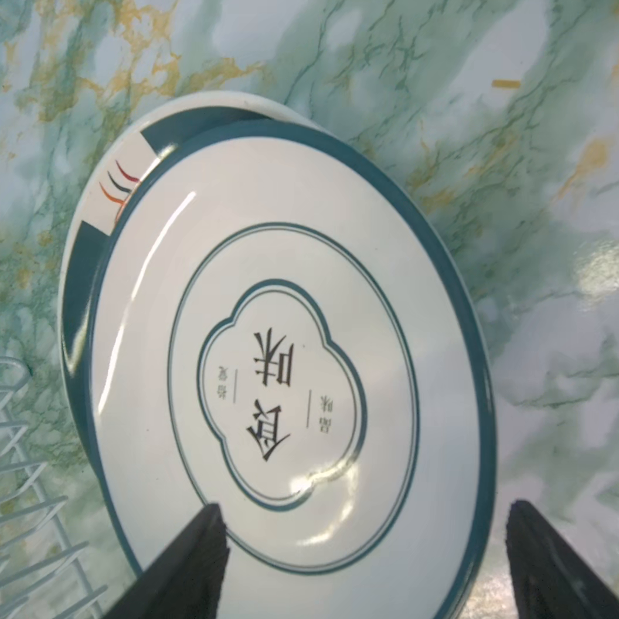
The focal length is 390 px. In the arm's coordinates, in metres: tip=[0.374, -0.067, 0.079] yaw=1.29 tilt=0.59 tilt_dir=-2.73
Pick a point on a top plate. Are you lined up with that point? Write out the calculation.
Top plate: at (288, 376)
Going straight down, the gripper lands at: (399, 469)
Gap right in the image ≈ -0.045 m
Gap up in the image ≈ 0.022 m
Image right, in the arm's axes = (cos(yaw), sin(yaw)) = (cos(1.29), sin(1.29)) = (0.277, 0.961)
Image up, in the arm's axes = (-sin(yaw), cos(yaw)) = (-0.961, 0.277)
Move = gap right × image right + gap up × image up = -0.045 × (0.277, 0.961) + 0.022 × (-0.961, 0.277) = (-0.034, -0.037) m
Target = tip + move = (0.374, -0.067) + (-0.034, -0.037) = (0.340, -0.104) m
Length of the move = √((-0.034)² + (-0.037)²) = 0.050 m
Lined up (within 0.02 m)? 0.050 ≥ 0.02, so no
